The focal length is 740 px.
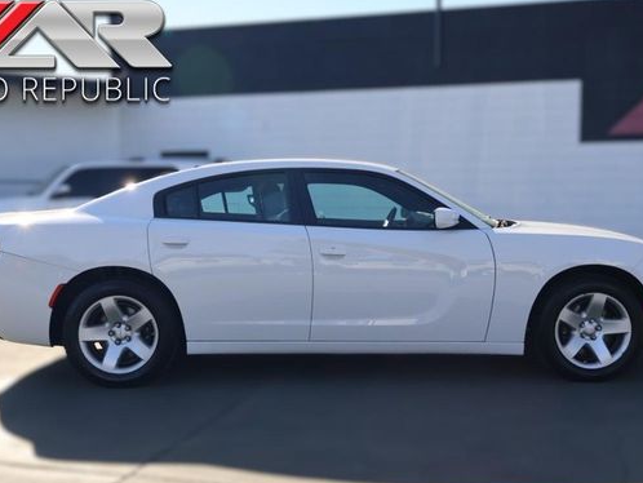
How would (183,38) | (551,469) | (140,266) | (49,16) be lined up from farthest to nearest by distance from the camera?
(183,38), (49,16), (140,266), (551,469)

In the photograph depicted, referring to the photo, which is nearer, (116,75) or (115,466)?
(115,466)

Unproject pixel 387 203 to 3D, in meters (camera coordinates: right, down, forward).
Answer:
(0.47, -0.27, 5.26)

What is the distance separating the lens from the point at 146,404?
4744mm

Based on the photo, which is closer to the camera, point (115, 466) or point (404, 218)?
point (115, 466)

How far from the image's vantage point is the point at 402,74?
1316 centimetres

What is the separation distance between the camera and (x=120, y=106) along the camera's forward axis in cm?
1524

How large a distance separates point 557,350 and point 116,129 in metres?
12.3

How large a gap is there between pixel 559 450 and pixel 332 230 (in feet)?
6.85

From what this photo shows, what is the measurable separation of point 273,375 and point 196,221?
1.29 m

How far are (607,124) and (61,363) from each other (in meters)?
9.72

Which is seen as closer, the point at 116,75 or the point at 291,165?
the point at 291,165

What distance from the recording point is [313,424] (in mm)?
4324

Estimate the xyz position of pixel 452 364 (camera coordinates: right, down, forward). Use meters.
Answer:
(1.03, 0.97, 5.78)

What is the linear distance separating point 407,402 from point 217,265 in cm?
158

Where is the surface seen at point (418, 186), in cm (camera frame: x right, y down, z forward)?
(70, -39, 529)

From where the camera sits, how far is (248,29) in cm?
1395

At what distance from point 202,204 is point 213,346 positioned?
1.01 metres

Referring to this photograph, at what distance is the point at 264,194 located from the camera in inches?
207

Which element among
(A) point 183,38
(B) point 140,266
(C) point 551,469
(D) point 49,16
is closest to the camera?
(C) point 551,469

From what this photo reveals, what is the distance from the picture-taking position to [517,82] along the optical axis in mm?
12582

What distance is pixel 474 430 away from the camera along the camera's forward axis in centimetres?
418

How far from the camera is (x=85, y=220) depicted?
5176 millimetres
